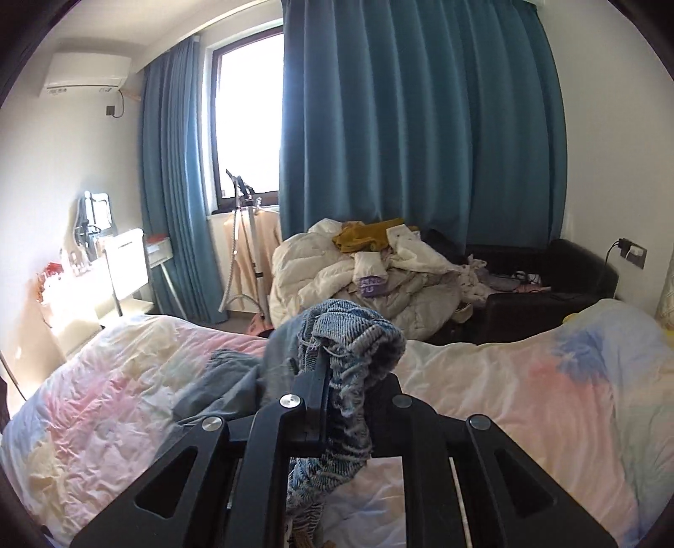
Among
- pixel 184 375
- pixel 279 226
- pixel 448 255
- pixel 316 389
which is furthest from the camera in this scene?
pixel 279 226

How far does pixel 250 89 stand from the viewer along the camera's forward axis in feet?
4.48

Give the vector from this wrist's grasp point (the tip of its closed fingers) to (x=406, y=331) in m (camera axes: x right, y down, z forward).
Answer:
(0.244, 0.148, 0.836)

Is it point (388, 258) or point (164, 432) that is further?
point (388, 258)

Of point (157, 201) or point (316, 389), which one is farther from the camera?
point (157, 201)

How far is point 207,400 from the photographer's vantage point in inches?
16.94

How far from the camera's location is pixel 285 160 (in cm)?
134.2

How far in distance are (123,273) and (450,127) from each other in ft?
6.51

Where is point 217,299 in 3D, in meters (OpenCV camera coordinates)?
(-0.988, 0.125, 1.877)

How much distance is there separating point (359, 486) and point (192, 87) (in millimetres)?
2255

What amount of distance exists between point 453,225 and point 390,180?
1.412 feet

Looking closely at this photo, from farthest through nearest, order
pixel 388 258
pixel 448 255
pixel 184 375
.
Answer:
pixel 448 255 → pixel 388 258 → pixel 184 375

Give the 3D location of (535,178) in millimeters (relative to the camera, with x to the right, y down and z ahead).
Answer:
(1119, -615, 1102)

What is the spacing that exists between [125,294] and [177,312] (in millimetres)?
749

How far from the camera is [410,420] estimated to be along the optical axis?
7.2 cm

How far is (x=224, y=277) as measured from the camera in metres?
1.84

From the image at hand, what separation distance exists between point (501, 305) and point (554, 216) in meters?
0.97

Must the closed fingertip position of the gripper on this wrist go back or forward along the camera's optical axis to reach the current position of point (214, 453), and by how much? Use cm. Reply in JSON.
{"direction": "back", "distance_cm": 7.4}

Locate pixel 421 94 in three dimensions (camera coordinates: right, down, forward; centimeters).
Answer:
(41.8, -100.9, 106.2)

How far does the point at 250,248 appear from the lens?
4.480 ft

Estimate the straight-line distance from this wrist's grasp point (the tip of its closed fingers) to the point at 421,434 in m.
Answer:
0.07

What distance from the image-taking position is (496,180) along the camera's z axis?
116.9 cm

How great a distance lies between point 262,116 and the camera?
1443 mm

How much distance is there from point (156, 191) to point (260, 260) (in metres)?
1.19

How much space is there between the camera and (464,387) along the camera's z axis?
46.2 cm

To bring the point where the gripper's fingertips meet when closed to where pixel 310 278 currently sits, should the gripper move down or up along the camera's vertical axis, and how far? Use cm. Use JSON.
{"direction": "up", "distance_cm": 6.1}
